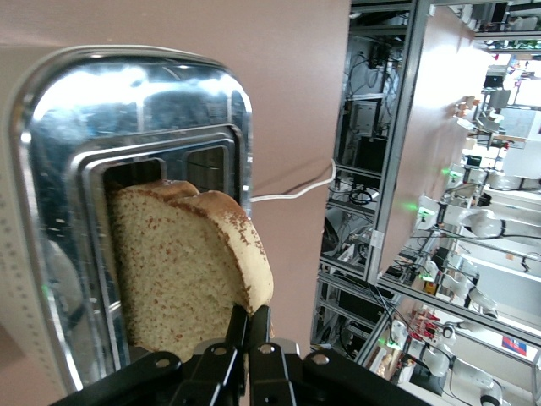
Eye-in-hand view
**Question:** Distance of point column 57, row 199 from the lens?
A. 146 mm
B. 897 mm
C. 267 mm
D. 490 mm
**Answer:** A.

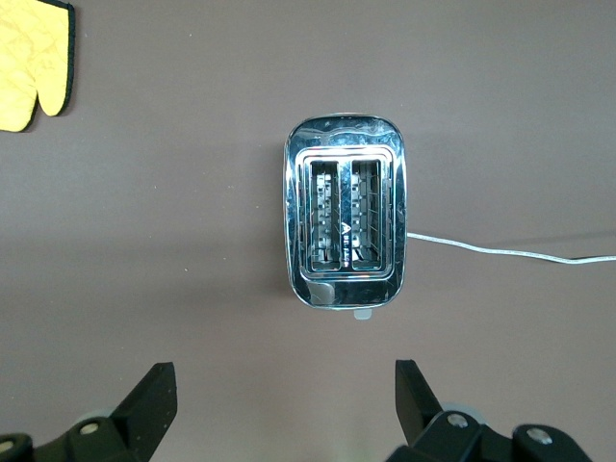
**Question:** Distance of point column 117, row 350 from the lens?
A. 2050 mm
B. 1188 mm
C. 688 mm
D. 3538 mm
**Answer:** C.

